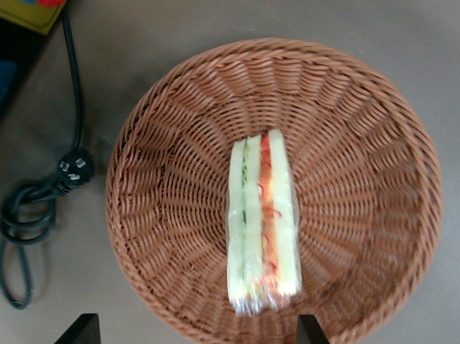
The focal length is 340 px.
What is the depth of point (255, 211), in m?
0.258
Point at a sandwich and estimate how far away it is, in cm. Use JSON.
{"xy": [263, 219], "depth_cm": 25.3}
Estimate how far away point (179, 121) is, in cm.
31.7
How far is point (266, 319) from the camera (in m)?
0.348
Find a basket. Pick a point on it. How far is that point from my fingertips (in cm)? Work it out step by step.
Where the fingertips would meet: at (200, 319), depth ≈ 16.3 cm
Basket: at (163, 285), depth ≈ 34.3 cm
Forward = object depth - fingertip depth = 34.3 - 16.3 = 18.0 cm
Right of the fingertips ≈ -5.2 cm
Down from the fingertips ≈ 2.3 cm
Total distance = sqrt(forward^2 + right^2 + down^2) = sqrt(18.0^2 + (-5.2)^2 + 2.3^2) = 18.9 cm
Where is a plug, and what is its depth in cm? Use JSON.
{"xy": [32, 198], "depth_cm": 37.0}
